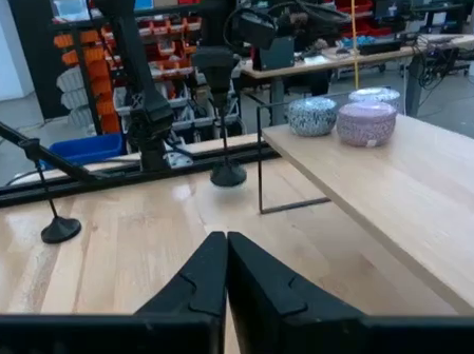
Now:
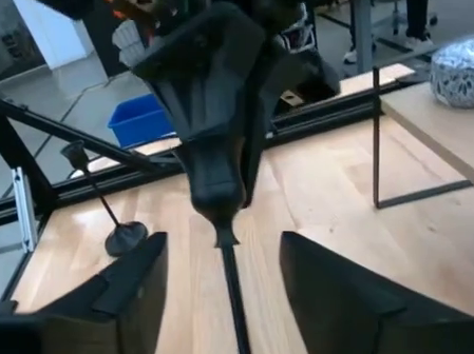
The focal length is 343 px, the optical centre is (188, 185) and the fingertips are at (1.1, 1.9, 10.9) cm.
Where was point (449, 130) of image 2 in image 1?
[297, 148]
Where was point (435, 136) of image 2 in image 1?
[290, 152]
